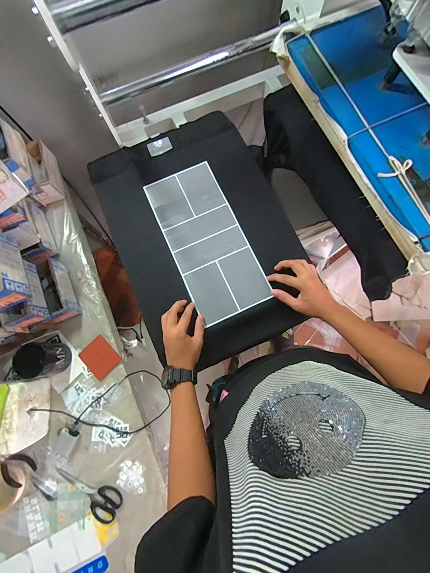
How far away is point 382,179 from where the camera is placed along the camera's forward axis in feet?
1.553

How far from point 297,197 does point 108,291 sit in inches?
46.24

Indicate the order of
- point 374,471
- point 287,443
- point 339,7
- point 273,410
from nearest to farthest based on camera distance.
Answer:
point 374,471 → point 287,443 → point 273,410 → point 339,7

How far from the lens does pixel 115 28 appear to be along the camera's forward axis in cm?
67.7

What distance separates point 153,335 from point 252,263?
27.4 centimetres

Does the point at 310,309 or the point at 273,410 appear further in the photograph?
the point at 310,309

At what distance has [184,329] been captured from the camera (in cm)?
48.6

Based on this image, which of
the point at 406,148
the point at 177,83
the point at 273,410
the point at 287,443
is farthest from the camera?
the point at 177,83

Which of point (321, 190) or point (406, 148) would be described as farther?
point (321, 190)

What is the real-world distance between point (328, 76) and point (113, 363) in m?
0.844

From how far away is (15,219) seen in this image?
551 mm

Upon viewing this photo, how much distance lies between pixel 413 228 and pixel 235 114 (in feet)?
2.803

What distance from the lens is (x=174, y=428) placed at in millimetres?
411

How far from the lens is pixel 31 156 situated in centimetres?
73.5

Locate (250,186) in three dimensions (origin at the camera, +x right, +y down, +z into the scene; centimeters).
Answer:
(8.9, -25.2, 61.3)

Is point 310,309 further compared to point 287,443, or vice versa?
point 310,309

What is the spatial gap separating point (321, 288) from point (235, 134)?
45.7cm

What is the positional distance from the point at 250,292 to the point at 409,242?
317 mm

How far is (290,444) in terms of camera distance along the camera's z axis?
24.5 cm

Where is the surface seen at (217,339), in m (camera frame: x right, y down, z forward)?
(0.007, 0.122, 0.558)

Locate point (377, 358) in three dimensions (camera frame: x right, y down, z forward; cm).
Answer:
(28.1, 12.5, 42.2)

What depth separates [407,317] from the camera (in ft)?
4.628

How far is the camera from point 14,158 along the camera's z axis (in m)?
0.632
